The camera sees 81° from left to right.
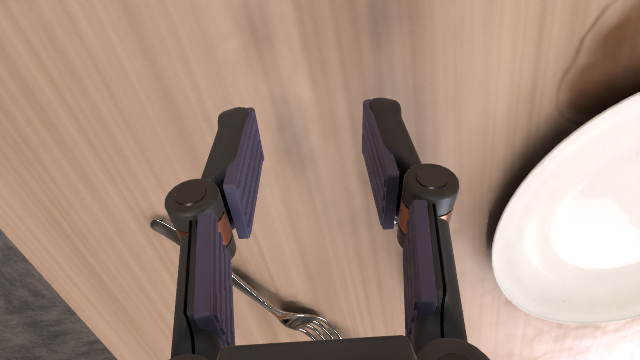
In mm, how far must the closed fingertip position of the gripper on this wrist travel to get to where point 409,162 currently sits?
40

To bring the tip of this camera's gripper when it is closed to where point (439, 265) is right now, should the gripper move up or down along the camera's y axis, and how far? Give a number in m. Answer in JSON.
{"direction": "down", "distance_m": 0.029}

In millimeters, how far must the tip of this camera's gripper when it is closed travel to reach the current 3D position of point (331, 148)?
81

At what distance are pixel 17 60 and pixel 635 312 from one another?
0.43 metres

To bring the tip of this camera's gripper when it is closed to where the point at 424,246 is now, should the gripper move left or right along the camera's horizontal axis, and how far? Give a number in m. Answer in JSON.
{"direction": "right", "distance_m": 0.027}

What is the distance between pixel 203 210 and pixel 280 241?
16.0 centimetres

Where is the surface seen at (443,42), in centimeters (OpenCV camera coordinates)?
(6.2, -6.9, 18.6)

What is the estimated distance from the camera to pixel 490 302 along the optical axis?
299mm

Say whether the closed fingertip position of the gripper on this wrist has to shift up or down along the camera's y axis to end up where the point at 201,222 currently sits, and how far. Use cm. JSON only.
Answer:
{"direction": "down", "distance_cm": 2.1}

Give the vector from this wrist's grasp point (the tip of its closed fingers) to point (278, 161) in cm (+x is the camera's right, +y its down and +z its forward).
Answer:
(-2.1, -0.1, 8.4)

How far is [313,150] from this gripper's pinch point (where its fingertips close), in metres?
0.08

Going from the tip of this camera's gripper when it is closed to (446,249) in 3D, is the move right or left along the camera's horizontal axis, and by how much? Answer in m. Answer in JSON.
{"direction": "right", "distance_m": 0.035}

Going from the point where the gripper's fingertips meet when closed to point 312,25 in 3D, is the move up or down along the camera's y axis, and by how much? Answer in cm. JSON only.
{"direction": "up", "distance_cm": 6.4}

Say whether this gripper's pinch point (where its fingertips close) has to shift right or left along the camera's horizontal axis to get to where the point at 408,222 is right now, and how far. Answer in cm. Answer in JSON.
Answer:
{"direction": "right", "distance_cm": 2.7}

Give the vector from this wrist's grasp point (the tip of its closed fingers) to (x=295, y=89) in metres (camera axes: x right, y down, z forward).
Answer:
(-0.010, -0.037, 0.060)

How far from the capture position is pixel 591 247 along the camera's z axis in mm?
260

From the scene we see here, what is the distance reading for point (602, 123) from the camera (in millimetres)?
195

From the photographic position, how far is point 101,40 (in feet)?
0.59

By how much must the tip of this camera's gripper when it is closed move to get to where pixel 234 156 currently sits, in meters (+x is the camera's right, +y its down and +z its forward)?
(-0.024, 0.003, -0.020)

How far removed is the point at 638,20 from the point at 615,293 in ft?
0.66
